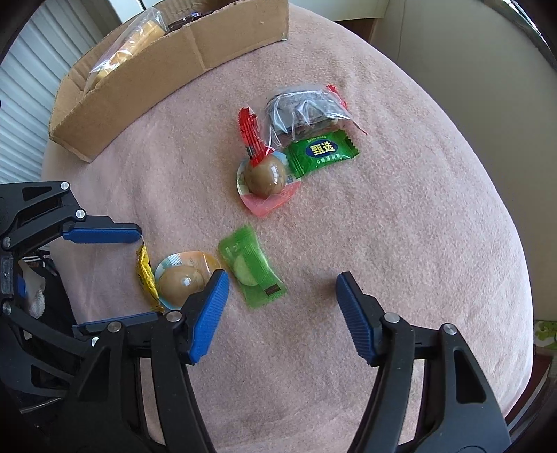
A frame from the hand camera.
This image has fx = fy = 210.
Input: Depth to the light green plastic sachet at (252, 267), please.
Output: about 4.7 in
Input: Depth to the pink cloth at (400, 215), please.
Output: about 5.0 in
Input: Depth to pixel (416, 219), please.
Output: about 4.9 in
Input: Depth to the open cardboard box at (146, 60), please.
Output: about 4.1 in
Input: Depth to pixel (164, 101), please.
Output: about 6.1 in
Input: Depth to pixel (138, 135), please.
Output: about 5.7 in
